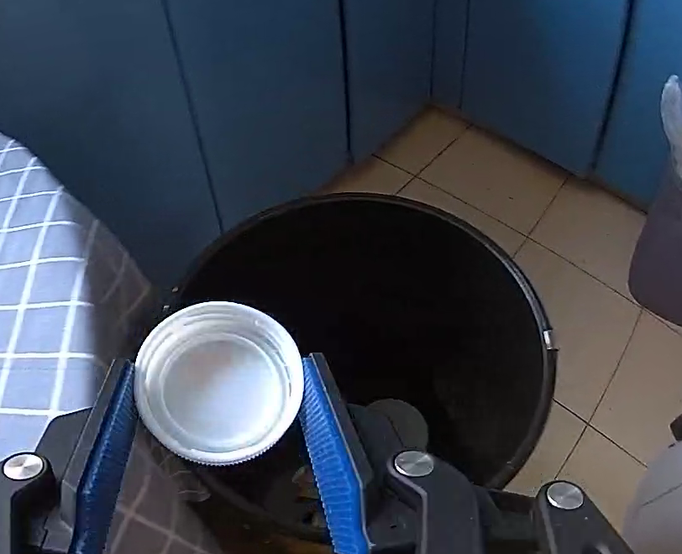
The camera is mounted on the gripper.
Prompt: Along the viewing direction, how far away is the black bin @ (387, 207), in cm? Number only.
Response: 34

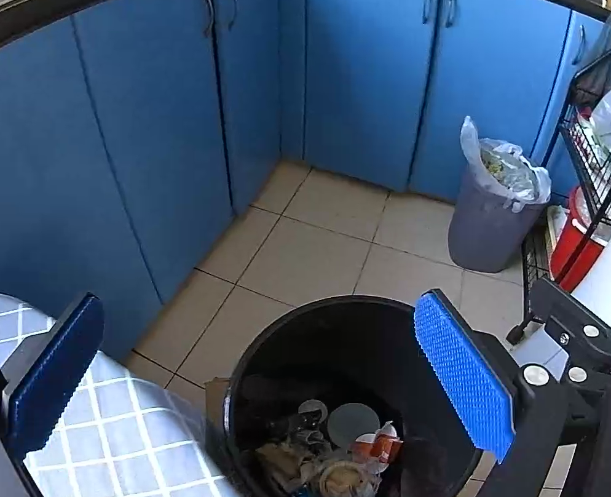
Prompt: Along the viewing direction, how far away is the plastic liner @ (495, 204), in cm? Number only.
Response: 88

